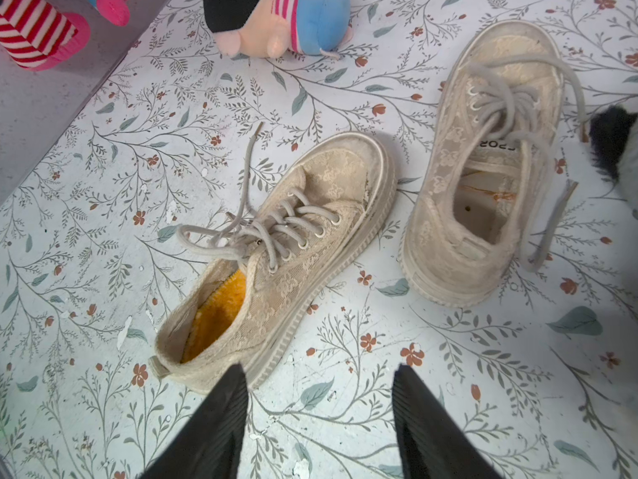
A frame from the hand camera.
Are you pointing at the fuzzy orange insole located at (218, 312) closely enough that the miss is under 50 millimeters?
No
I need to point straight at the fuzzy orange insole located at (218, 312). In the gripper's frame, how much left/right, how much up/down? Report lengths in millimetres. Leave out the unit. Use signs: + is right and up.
-82, -71
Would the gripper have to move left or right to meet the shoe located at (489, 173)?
right
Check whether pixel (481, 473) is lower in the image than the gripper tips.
Yes
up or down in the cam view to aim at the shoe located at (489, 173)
up
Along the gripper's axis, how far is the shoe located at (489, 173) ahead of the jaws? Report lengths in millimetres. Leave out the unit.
154
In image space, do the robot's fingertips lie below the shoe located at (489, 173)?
Yes
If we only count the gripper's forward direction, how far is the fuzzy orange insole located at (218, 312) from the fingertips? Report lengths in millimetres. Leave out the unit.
106
